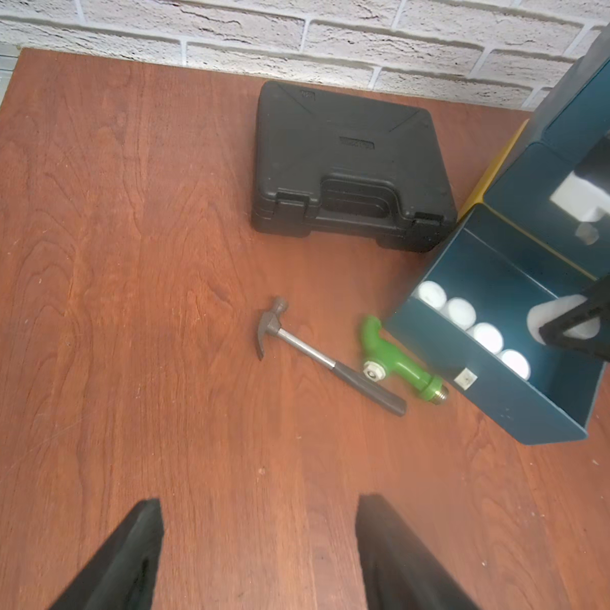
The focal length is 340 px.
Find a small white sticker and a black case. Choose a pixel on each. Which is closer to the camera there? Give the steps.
Small white sticker: pixel (464, 379), depth ~ 33.8 cm
Black case: pixel (349, 161), depth ~ 38.9 cm
Comparison: 33.8 < 38.9
Closer to the camera: small white sticker
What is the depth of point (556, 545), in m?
0.319
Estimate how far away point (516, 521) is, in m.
0.322
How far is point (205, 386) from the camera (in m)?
0.333
